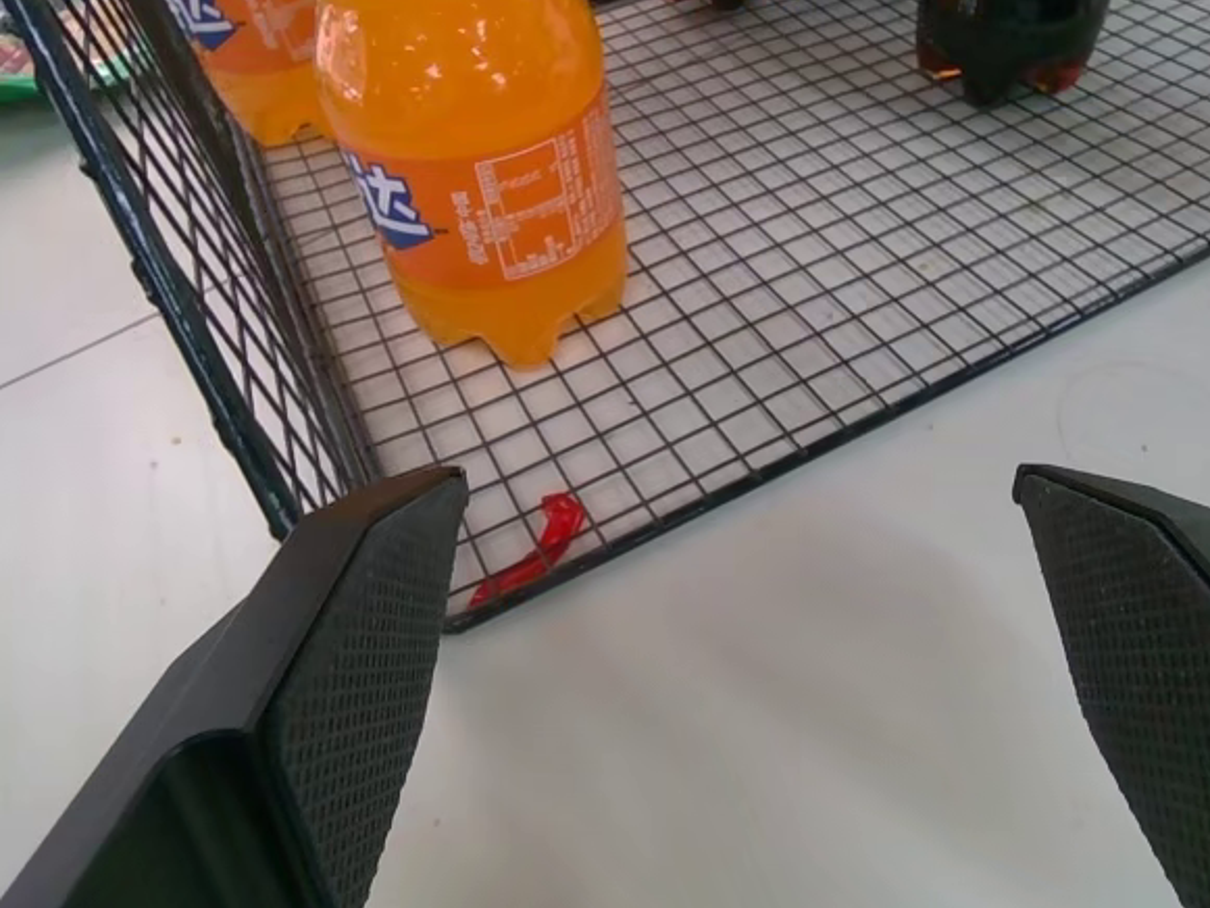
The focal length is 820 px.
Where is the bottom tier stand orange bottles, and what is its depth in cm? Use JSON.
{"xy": [469, 142], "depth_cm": 16.9}
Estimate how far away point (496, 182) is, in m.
0.176
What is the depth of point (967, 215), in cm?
24.1
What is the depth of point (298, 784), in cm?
6.2
